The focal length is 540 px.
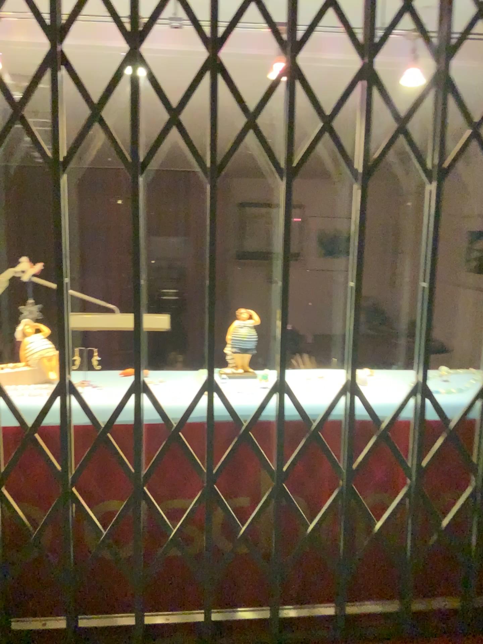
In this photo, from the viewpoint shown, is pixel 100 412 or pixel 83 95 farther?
pixel 100 412

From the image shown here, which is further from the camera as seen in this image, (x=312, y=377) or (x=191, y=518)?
(x=312, y=377)

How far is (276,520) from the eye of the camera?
122 centimetres

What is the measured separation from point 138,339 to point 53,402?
0.92 ft

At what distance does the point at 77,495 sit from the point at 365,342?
3433 mm

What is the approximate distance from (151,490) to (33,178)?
3461mm

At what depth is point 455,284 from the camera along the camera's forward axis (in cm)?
385

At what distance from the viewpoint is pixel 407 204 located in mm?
4625

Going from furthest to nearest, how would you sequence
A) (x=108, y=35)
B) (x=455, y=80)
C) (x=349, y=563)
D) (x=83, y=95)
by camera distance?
1. (x=455, y=80)
2. (x=108, y=35)
3. (x=349, y=563)
4. (x=83, y=95)

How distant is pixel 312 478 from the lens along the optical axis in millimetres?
1205

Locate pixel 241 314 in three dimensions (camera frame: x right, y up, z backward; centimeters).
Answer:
(0, 0, -150)

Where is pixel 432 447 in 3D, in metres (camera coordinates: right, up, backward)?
(0.43, -0.29, -1.19)

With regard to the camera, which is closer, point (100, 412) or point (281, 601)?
point (100, 412)

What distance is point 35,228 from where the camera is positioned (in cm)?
412

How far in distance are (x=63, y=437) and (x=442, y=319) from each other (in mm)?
3372

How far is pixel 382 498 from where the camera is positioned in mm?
1247

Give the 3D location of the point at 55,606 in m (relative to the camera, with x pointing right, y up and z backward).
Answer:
(-0.42, -0.65, -1.21)

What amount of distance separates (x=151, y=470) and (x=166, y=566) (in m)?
0.24

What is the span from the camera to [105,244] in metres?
4.14

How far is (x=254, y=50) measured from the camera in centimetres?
180

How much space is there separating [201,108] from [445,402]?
1.75 meters

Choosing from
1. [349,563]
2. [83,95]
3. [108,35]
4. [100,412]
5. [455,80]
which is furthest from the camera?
[455,80]

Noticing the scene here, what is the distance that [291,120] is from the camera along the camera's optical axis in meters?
1.08
